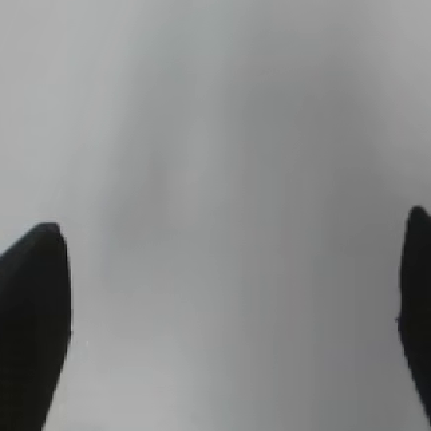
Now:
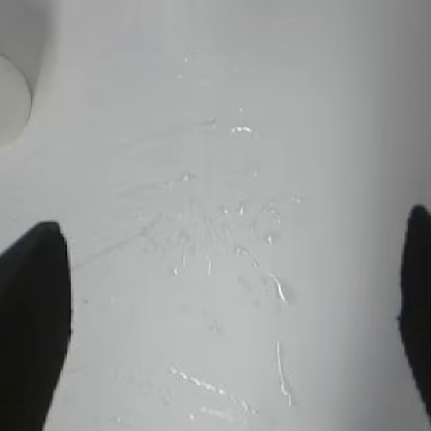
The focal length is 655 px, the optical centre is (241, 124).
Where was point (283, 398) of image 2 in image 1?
out of view
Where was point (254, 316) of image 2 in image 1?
out of view
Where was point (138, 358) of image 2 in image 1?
out of view
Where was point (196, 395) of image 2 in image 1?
out of view
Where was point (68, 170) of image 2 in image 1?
out of view
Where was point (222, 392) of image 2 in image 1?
out of view
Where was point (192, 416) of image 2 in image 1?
out of view
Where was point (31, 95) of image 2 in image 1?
out of view
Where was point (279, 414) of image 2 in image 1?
out of view
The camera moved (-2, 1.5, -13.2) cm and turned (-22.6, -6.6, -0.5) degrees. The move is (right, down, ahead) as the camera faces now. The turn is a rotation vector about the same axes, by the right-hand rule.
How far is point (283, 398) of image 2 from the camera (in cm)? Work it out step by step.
Match in image 1: out of view, so can't triangulate
Depth ≈ 36.7 cm
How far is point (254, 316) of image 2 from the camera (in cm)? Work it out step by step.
Match in image 1: out of view, so can't triangulate
Depth ≈ 36.4 cm
